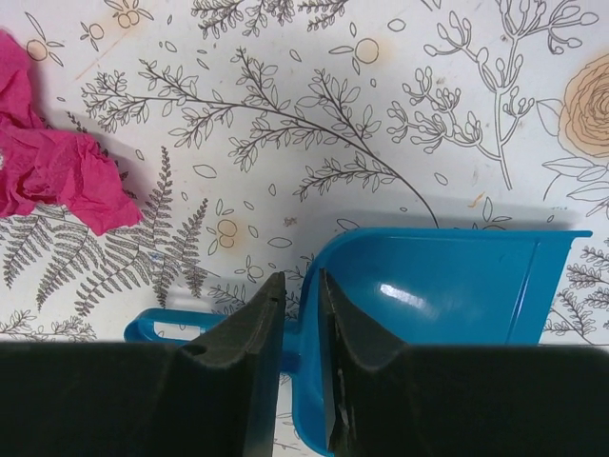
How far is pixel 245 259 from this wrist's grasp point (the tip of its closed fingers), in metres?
0.036

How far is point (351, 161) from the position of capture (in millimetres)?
156

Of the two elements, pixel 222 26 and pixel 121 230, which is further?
pixel 121 230

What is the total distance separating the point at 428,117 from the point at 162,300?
14.8 centimetres

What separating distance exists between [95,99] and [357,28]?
11.2 centimetres

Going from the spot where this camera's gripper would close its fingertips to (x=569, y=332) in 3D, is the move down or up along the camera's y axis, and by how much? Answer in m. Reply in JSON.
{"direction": "down", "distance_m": 0.027}

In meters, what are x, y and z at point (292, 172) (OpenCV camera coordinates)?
(-0.005, -0.025, 0.159)

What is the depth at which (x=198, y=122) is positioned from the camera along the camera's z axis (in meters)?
0.156

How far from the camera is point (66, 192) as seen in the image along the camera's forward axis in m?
0.152

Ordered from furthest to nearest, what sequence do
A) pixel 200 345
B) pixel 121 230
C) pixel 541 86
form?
pixel 121 230
pixel 541 86
pixel 200 345

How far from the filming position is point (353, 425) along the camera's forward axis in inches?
2.44

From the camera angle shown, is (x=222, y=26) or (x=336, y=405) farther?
(x=222, y=26)

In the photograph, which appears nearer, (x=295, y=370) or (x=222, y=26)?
(x=222, y=26)

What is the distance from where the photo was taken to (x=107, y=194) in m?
0.149

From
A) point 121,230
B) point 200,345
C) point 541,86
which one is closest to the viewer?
point 200,345

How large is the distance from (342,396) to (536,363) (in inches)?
2.01

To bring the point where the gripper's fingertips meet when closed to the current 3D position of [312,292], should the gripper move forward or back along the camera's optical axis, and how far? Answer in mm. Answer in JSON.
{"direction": "forward", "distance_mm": 19}

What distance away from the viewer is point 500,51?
0.457 ft

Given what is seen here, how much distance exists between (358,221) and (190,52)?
0.319 feet

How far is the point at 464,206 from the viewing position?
0.518ft

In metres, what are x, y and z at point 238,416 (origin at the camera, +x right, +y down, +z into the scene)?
(-0.011, 0.031, 0.062)

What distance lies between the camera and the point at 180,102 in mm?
154

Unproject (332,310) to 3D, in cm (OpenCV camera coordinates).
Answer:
(0.8, 2.2, 10.3)

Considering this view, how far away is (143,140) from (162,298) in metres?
0.076

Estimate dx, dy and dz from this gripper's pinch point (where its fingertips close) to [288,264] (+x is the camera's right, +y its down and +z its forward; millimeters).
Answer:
(-6, -5, 23)

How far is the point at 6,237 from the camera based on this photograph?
0.180m

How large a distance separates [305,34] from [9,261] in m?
0.177
